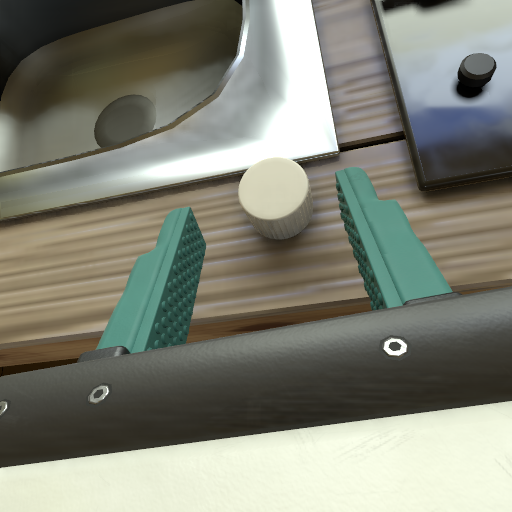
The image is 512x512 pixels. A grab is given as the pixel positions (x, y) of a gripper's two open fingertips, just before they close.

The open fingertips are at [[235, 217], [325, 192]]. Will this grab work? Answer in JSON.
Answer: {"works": true}

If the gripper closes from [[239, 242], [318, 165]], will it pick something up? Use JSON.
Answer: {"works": true}

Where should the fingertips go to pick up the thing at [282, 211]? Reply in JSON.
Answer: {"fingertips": [[228, 225], [331, 183]]}

